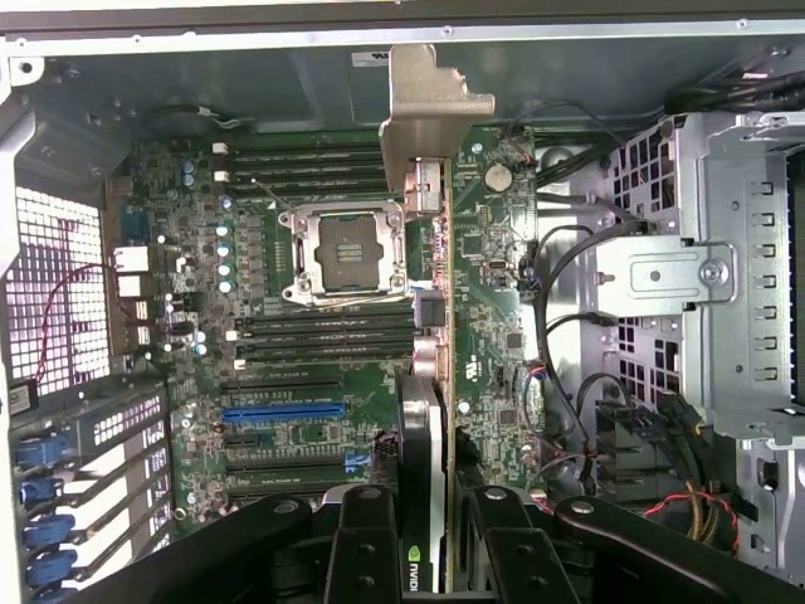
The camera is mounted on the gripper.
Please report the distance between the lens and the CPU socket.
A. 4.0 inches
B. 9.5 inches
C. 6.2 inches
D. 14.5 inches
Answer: D
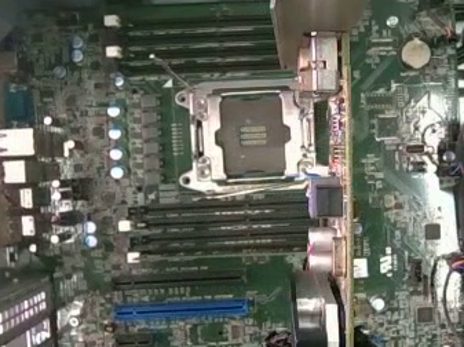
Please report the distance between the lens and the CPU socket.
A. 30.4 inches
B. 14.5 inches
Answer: B
